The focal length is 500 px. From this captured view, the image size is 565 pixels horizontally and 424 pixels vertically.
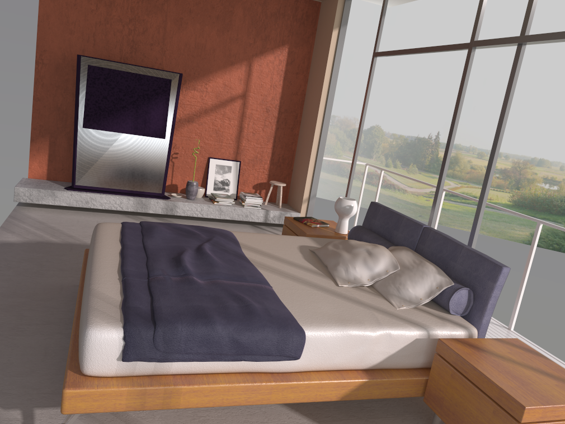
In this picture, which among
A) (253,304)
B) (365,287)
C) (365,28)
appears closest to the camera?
(253,304)

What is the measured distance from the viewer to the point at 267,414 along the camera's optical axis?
274 cm

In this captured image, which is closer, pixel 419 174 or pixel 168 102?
pixel 168 102

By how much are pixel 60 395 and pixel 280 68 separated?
534 centimetres

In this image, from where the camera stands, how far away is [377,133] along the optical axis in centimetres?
2307

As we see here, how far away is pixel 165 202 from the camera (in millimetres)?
6268

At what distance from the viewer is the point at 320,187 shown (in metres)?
24.4

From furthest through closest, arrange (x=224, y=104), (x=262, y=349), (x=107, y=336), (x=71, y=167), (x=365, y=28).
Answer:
(x=365, y=28) → (x=224, y=104) → (x=71, y=167) → (x=262, y=349) → (x=107, y=336)

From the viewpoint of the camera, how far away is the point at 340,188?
78.9ft

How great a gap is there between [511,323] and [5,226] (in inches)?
197

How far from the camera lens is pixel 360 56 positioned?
22.9 m

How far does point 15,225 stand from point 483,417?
4.77 meters

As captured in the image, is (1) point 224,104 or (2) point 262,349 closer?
(2) point 262,349

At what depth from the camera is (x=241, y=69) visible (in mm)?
6728

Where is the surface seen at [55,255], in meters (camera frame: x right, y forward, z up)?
(-2.09, 4.55, -0.39)

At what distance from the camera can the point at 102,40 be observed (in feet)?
20.0

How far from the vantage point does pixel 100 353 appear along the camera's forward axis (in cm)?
223

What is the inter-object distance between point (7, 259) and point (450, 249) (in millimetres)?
3634

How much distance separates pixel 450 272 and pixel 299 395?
4.70 feet

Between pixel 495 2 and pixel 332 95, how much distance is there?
58.3ft

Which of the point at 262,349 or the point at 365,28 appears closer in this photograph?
the point at 262,349

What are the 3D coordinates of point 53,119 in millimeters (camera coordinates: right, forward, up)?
(-2835, 6157, 1145)

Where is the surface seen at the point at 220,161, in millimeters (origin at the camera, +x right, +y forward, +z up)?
(-863, 6931, 704)
